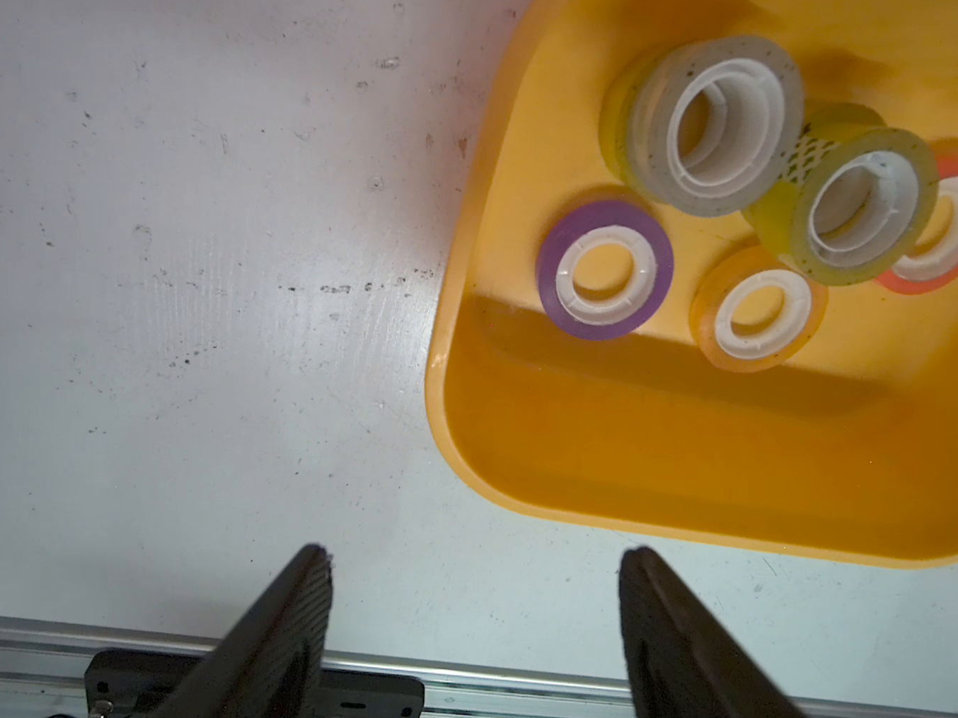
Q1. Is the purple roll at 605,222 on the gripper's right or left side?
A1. right

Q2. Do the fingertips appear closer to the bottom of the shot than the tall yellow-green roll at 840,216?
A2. yes

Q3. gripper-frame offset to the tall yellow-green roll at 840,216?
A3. right: 0.128 m; up: 0.040 m; forward: 0.097 m

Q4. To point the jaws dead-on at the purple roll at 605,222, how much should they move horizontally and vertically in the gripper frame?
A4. right: 0.050 m; up: 0.035 m

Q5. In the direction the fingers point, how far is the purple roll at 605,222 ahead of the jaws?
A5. ~0.109 m

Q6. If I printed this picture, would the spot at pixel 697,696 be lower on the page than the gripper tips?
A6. yes

